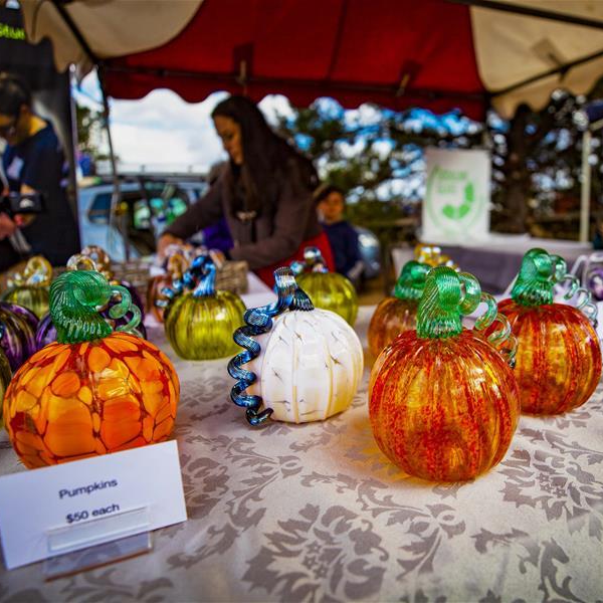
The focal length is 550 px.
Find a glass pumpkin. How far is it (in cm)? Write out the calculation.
Pixel: (444, 387)
Opposite edges: (436, 479), (454, 272)
Apparent size = sqrt((454 - 436)^2 + (479 - 272)^2) = 208 px
Physical size ≈ 15.3 cm
Distance = focal length * physical size / apparent size = 550 * 15.3 / 208 = 40.5 cm
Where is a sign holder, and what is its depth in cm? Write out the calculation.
Pixel: (97, 542)
Opposite edges: (44, 560), (150, 525)
Apparent size = sqrt((150 - 44)^2 + (560 - 525)^2) = 112 px
Physical size ≈ 7.1 cm
Distance = focal length * physical size / apparent size = 550 * 7.1 / 112 = 34.9 cm
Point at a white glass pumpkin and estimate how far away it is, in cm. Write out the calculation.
Pixel: (307, 366)
Opposite edges: (271, 417), (341, 318)
Apparent size = sqrt((341 - 271)^2 + (417 - 318)^2) = 121 px
Physical size ≈ 10.8 cm
Distance = focal length * physical size / apparent size = 550 * 10.8 / 121 = 49.1 cm
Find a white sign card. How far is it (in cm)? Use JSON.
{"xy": [87, 499], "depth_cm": 35.5}
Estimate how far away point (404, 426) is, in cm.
40.2
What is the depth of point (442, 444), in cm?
39.8
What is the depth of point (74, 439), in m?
0.40
